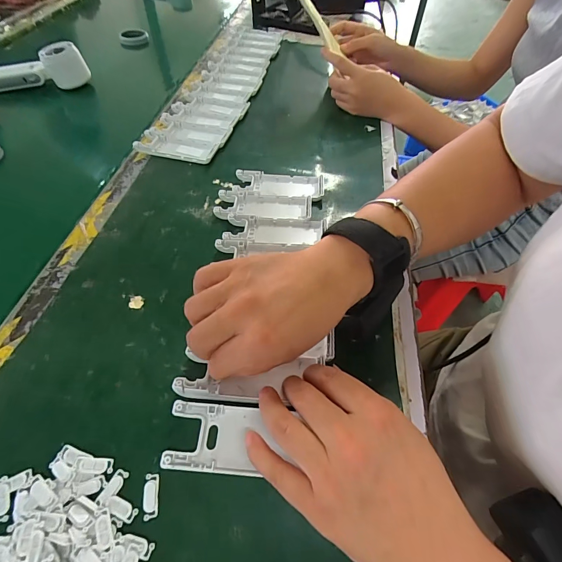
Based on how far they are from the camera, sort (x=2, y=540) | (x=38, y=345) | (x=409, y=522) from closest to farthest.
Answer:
(x=409, y=522), (x=2, y=540), (x=38, y=345)

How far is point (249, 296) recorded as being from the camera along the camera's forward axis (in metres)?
0.21

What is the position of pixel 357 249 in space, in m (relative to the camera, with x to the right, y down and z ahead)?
(0.051, -0.021, 0.225)

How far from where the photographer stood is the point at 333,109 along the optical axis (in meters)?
0.53

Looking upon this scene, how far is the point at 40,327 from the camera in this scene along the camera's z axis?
0.29 m

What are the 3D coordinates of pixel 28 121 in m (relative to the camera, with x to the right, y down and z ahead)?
(-0.421, -0.267, 0.560)

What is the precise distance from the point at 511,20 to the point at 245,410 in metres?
0.80

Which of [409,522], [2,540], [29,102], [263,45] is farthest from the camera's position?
[263,45]

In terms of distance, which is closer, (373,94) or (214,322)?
(214,322)

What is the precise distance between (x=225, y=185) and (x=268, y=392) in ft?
0.89

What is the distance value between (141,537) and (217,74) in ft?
2.07

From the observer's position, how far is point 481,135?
10.46 inches

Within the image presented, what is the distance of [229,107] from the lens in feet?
1.72

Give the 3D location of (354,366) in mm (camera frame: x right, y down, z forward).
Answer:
(57, 64, 266)

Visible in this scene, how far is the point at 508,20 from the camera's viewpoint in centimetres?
59.1

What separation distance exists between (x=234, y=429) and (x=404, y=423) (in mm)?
108

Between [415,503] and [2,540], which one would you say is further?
[2,540]

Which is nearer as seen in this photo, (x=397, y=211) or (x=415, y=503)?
(x=415, y=503)

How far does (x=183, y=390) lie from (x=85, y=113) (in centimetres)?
57.9

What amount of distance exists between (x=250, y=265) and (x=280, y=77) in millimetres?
512

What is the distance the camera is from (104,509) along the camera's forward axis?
0.21 metres

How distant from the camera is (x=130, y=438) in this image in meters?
0.23

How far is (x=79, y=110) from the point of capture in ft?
1.92
